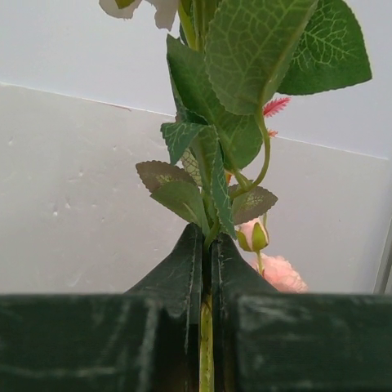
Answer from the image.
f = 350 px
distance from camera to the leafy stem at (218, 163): 110 millimeters.
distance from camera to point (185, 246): 120 millimeters.
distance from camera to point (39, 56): 358 millimeters.
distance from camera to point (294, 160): 438 millimeters.
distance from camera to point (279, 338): 32 millimeters.
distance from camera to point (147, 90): 386 millimeters.
